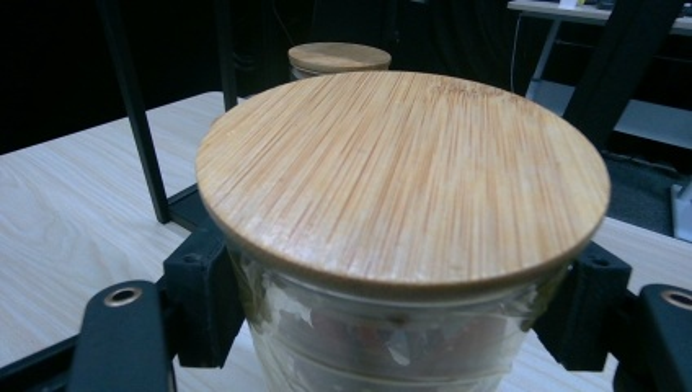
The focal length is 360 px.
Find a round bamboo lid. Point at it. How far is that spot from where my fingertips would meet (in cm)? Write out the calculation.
Where the fingertips would meet: pixel (373, 216), depth ~ 11.2 cm
Round bamboo lid: pixel (320, 57), depth ~ 21.5 cm
Ahead = object depth - fingertip depth = 21.5 - 11.2 = 10.3 cm
Right of the fingertips ~ -2.4 cm
Down from the fingertips ~ -9.0 cm
Total distance = sqrt(ahead**2 + right**2 + down**2) = sqrt(10.3**2 + (-2.4)**2 + (-9.0)**2) = 13.9 cm
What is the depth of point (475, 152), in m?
0.063
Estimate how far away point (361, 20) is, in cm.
160.0
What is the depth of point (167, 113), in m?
0.552
